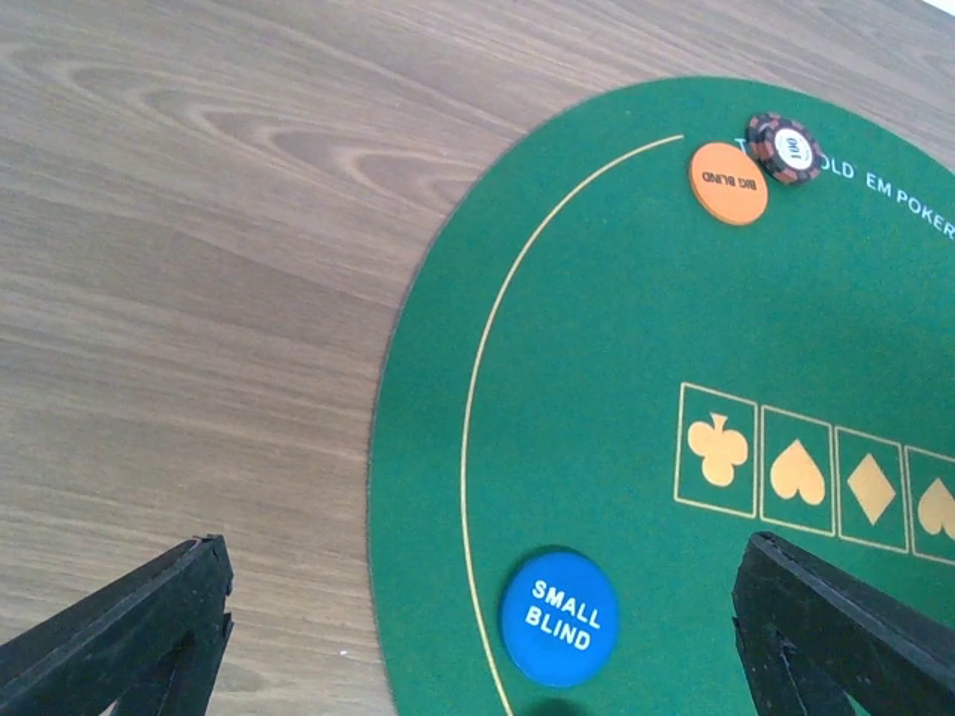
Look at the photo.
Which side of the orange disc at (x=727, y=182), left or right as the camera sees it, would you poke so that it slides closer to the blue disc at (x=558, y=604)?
right
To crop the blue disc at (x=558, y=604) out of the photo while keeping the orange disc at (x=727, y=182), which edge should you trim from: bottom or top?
bottom
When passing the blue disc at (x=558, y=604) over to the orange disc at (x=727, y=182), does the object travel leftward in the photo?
no
